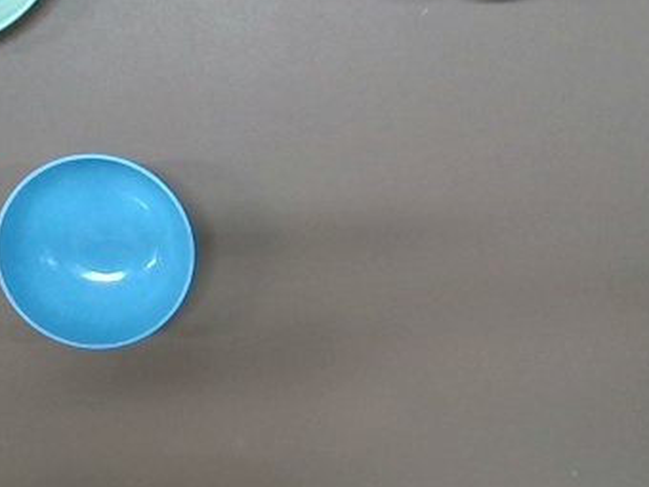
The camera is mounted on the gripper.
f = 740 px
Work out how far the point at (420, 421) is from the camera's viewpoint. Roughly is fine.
60 cm
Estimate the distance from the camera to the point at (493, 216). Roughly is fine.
58 cm
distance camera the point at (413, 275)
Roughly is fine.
58 cm
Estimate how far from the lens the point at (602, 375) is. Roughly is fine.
62 cm
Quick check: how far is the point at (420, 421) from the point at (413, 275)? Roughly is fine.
12 cm
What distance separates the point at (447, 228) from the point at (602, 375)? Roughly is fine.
18 cm
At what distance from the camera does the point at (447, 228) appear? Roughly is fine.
57 cm
